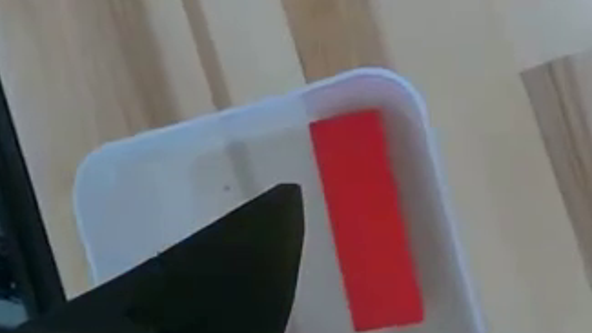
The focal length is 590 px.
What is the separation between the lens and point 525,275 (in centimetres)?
25.1

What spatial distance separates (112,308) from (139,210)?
241mm

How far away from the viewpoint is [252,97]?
11.05 inches

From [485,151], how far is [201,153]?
0.132m

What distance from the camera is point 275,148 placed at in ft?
0.916

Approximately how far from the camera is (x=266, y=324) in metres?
0.090

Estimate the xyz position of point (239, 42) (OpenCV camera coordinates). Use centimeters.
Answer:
(-2.5, -5.8, 28.0)

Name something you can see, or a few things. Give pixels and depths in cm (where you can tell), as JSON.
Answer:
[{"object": "red bar block", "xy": [367, 221], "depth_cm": 25.5}, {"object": "clear bin", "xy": [252, 201]}]

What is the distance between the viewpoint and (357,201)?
255 millimetres

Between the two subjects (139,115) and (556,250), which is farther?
(139,115)

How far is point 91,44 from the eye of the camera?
11.91 inches

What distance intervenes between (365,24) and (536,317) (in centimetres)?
14.9

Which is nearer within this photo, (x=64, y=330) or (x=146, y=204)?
(x=64, y=330)

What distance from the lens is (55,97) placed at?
31.1cm

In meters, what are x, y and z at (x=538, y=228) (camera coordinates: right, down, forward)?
(0.105, 0.027, 0.247)

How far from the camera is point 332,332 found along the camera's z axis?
278 millimetres

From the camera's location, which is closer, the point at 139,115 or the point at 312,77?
the point at 312,77

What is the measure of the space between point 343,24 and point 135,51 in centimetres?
10.2
